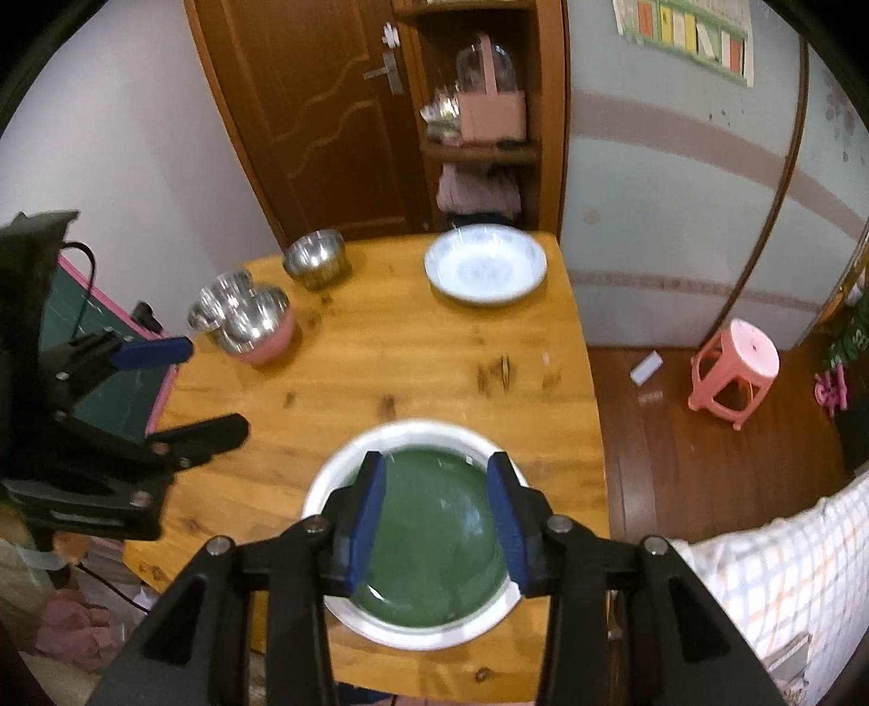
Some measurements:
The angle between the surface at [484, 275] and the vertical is 89 deg.
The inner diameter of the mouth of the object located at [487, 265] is 16.6 centimetres.
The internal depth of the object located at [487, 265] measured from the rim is 2.4 centimetres.
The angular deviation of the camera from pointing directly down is 38 deg.
